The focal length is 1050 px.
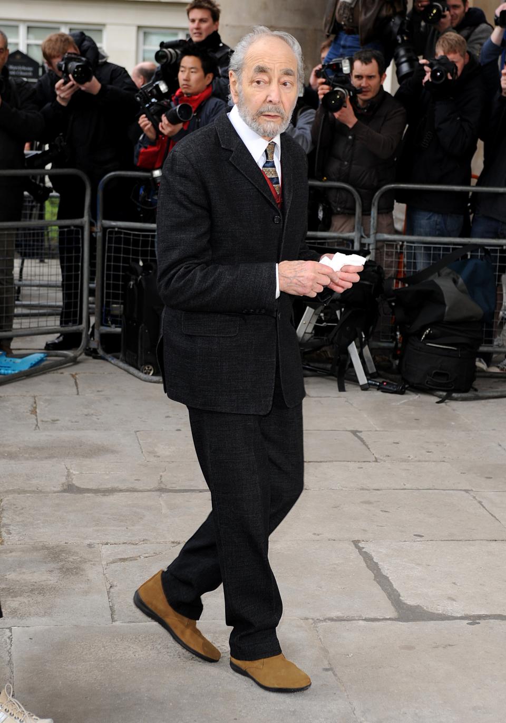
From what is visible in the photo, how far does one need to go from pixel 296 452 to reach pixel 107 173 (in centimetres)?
518

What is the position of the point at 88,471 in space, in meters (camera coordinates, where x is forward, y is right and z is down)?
(5.27, -0.83, 0.55)

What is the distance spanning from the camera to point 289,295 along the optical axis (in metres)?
3.24

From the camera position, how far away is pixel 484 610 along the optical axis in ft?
12.5

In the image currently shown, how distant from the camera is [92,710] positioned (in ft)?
9.84

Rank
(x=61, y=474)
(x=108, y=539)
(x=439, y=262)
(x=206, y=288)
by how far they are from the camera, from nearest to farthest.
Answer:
(x=206, y=288), (x=108, y=539), (x=61, y=474), (x=439, y=262)

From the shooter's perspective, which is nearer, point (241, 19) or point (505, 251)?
point (505, 251)

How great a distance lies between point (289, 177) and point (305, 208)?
142 millimetres

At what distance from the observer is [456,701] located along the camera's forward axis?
3.13 meters

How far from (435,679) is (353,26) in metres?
5.95

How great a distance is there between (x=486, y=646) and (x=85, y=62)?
545cm

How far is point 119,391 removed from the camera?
7004mm

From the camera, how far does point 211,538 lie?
3.28 metres

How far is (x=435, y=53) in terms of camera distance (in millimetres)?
7715

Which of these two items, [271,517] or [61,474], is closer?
[271,517]

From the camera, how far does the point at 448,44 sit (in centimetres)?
711

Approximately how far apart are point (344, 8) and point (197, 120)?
63.0 inches

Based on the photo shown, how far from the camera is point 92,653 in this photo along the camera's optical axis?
3.34 meters

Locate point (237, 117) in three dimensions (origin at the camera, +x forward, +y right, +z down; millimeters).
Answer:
(3080, -46, -718)

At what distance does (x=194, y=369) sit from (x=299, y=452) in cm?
44

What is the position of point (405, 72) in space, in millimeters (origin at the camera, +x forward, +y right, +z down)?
(7715, 1121, -2132)

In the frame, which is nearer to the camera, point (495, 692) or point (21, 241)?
point (495, 692)

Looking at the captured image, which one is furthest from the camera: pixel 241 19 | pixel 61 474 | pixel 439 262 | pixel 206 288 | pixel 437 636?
pixel 241 19
